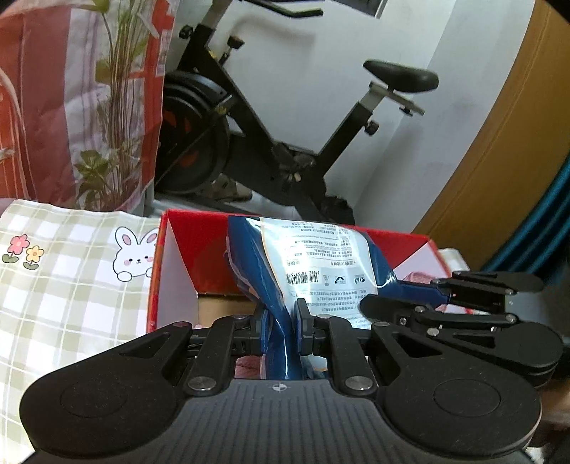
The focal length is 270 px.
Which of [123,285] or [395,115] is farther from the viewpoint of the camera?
[395,115]

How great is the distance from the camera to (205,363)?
69mm

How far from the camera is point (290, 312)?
0.148m

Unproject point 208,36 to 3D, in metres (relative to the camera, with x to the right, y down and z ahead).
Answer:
(-0.232, -0.653, 0.638)

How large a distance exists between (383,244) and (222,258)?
178 millimetres

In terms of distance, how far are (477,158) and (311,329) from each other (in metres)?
0.667

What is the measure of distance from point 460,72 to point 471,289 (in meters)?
0.911

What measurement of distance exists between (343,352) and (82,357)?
271mm

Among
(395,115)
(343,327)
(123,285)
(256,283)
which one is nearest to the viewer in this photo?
(343,327)

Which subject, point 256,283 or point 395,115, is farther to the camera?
point 395,115

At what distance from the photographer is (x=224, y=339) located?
0.084 metres

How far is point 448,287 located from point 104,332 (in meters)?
0.337

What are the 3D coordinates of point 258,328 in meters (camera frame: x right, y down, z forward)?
(-0.009, 0.035, 0.104)

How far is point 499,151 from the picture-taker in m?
0.463

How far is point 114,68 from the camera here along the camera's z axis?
416 mm

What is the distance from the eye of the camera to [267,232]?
0.597ft

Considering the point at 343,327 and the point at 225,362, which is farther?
the point at 343,327

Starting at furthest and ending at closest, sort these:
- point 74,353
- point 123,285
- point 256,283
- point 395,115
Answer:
point 395,115, point 123,285, point 74,353, point 256,283

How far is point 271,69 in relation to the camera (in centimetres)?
93.6

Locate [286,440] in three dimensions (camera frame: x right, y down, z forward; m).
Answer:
(0.001, 0.039, 0.042)

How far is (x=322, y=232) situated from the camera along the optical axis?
0.199 meters

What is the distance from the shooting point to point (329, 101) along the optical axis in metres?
1.010

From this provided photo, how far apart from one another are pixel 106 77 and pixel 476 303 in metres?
0.724
